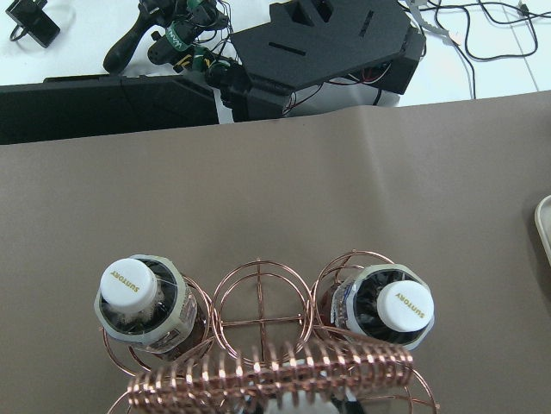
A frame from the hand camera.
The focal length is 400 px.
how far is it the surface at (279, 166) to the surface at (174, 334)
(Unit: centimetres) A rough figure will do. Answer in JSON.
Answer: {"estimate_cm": 27}
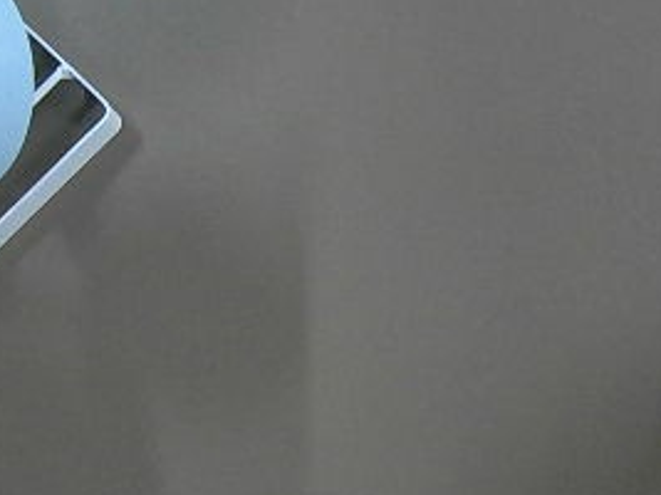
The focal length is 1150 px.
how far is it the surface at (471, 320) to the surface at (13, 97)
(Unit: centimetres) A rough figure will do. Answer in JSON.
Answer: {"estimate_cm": 18}
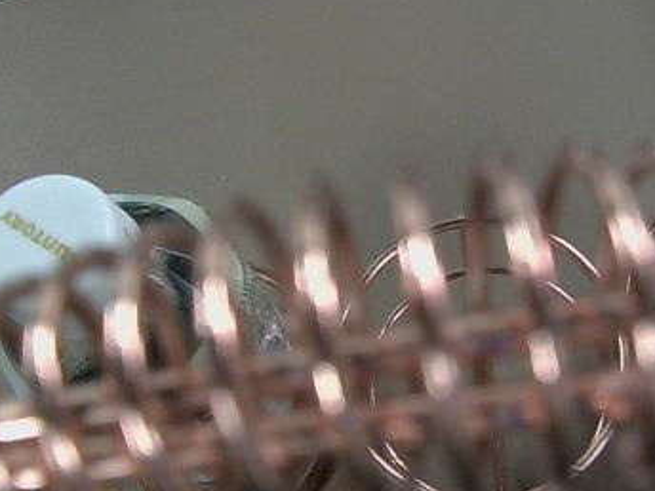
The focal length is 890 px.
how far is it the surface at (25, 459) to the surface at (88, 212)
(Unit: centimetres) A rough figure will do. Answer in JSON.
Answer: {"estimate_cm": 6}
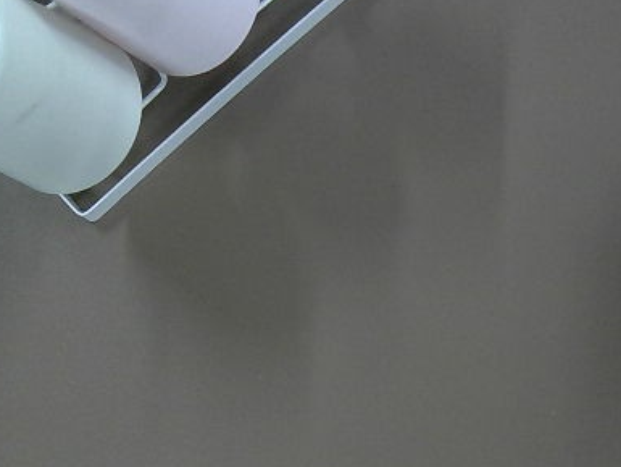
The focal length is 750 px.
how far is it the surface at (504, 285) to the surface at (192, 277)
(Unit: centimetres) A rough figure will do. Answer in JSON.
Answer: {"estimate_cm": 17}
